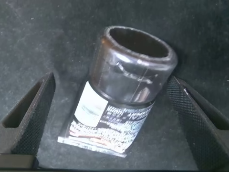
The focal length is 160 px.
How far into the scene is the surface at <13, 57>, counting from the camera?
11.9 centimeters

How far off is the surface at <118, 44> from whoever took this picture?
8.1 centimeters

Does the surface at <89, 60> fall at a range of less than 6 centimeters from the camera? Return a boolean.
False

How far is the surface at <85, 143> located from the surface at <139, 11>?
10.7 centimeters

Determine whether the surface at <106, 82> or the surface at <80, 40> is closer to the camera.
The surface at <106, 82>

